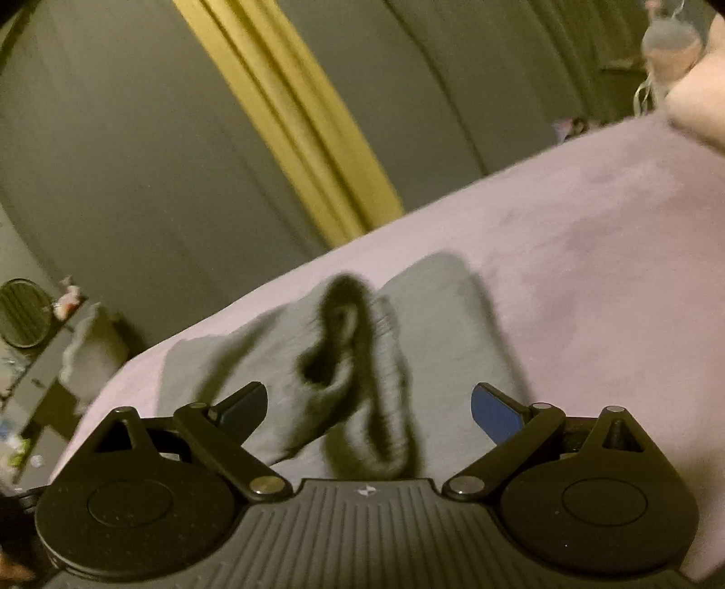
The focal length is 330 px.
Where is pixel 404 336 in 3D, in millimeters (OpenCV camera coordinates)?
(28, 23, 250)

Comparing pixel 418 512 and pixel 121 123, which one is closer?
pixel 418 512

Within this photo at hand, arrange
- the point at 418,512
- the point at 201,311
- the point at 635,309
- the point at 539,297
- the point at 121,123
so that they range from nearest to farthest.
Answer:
the point at 418,512 < the point at 635,309 < the point at 539,297 < the point at 121,123 < the point at 201,311

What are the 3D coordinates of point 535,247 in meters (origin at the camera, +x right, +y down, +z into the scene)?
(0.161, -0.055, 0.294)

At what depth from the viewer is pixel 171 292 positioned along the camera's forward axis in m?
1.396

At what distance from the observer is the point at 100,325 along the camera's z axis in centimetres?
130.2

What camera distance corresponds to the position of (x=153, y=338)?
1541 mm

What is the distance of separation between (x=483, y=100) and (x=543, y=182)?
894mm

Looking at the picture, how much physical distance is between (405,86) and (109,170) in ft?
4.049

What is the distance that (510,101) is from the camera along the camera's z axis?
1012 millimetres

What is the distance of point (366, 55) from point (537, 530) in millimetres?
1273

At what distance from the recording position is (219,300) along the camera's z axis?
1.440 meters

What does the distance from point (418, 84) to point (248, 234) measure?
864mm

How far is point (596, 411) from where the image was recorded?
159mm

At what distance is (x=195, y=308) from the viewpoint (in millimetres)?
1452

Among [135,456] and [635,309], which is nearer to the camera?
[135,456]

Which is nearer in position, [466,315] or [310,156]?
[466,315]

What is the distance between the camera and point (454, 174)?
1.179 metres

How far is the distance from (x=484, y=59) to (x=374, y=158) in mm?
574

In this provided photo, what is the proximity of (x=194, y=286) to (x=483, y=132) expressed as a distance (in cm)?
135.4

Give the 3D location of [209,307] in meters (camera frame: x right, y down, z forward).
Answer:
(-0.723, 0.010, 1.456)

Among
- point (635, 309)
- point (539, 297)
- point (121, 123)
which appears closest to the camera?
point (635, 309)

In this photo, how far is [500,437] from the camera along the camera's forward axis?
10.0cm
